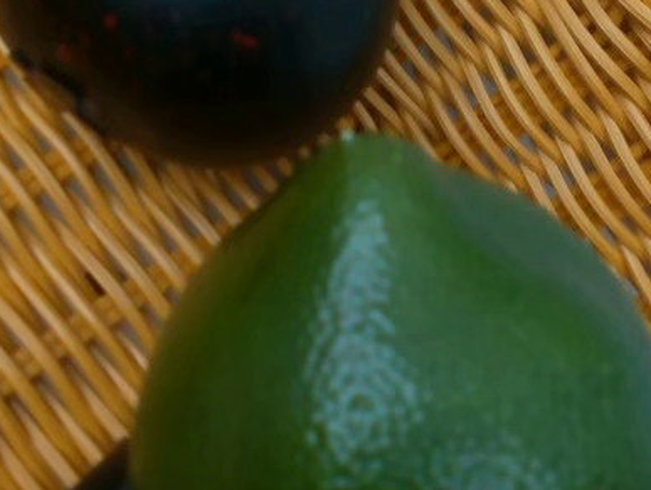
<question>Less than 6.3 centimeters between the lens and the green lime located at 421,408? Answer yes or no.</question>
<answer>No.</answer>
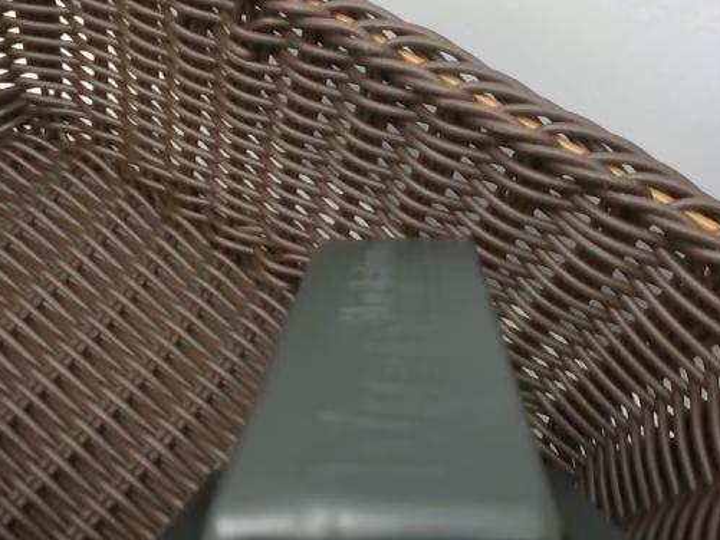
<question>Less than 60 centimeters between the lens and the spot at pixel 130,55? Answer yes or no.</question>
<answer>Yes.</answer>
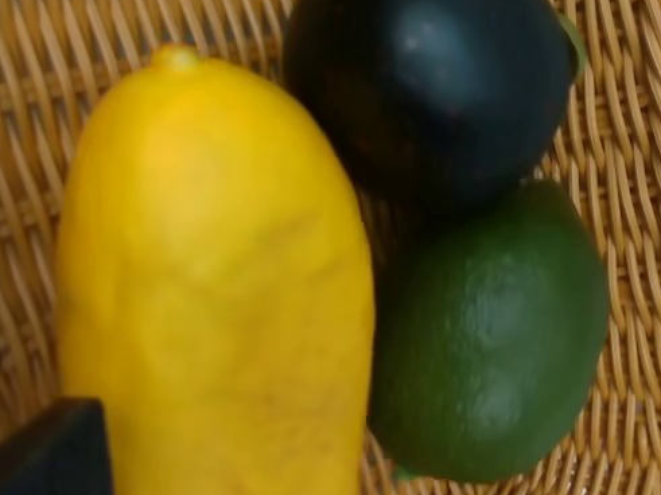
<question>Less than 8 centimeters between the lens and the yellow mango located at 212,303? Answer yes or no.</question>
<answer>No.</answer>
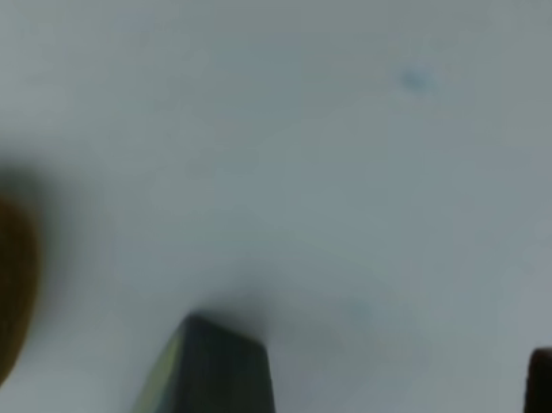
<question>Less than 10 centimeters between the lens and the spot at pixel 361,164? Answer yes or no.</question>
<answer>No.</answer>
